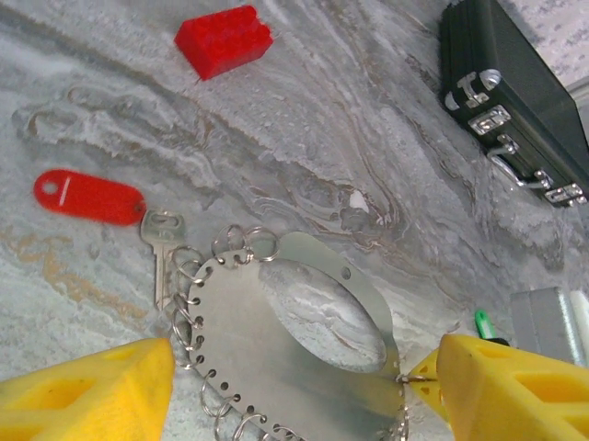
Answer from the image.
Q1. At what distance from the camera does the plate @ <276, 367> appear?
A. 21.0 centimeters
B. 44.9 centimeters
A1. A

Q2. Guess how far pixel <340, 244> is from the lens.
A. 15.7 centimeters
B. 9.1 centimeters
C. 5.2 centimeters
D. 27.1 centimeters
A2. D

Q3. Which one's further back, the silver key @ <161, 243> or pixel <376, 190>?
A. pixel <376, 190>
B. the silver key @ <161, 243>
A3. A

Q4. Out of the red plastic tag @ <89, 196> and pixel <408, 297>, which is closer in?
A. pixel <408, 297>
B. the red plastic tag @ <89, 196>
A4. B

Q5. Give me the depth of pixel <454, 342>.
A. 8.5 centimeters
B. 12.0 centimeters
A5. A

